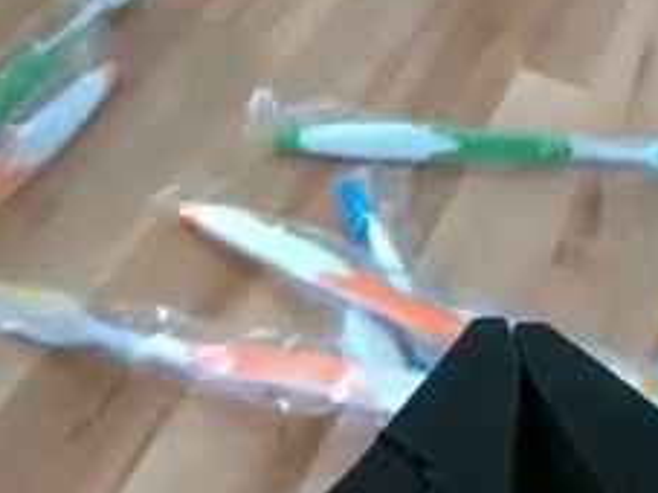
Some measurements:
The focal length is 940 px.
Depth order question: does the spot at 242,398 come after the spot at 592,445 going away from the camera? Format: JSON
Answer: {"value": true}
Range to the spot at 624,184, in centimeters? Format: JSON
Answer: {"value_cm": 37.4}
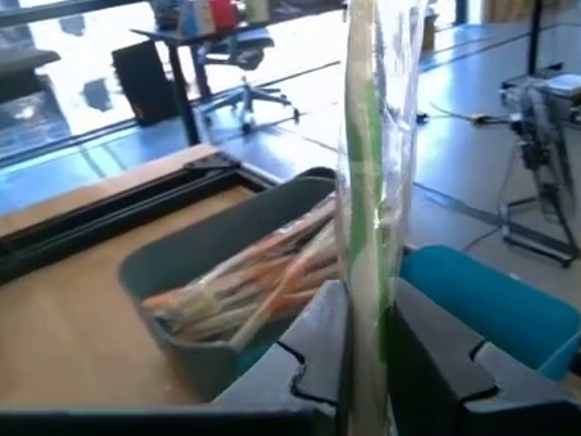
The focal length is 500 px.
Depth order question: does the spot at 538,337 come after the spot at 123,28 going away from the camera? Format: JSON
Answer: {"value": false}
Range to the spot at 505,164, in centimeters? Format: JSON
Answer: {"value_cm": 237.2}
